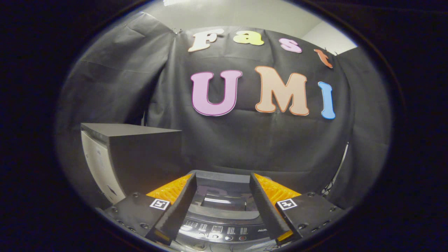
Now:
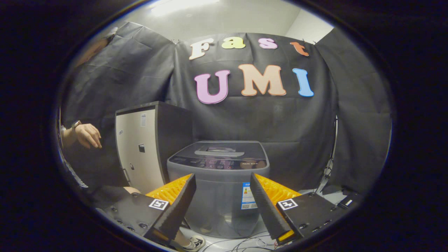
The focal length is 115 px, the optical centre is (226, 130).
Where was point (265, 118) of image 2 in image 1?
[279, 143]
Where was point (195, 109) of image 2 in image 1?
[188, 119]
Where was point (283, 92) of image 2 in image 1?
[306, 112]
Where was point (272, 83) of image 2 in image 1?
[295, 98]
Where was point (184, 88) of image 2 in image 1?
[176, 88]
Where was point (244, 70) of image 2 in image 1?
[263, 75]
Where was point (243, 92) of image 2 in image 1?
[257, 106]
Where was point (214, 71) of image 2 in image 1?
[220, 70]
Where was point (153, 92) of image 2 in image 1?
[135, 91]
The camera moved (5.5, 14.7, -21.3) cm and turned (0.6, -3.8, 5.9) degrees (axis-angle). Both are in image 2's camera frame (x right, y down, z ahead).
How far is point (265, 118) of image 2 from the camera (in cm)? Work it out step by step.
In image 1: (279, 143)
Lens distortion: too large to triangulate
Depth ≈ 73.4 cm
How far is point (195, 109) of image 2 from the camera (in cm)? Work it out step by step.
In image 1: (188, 119)
Lens distortion: too large to triangulate
Depth ≈ 80.8 cm
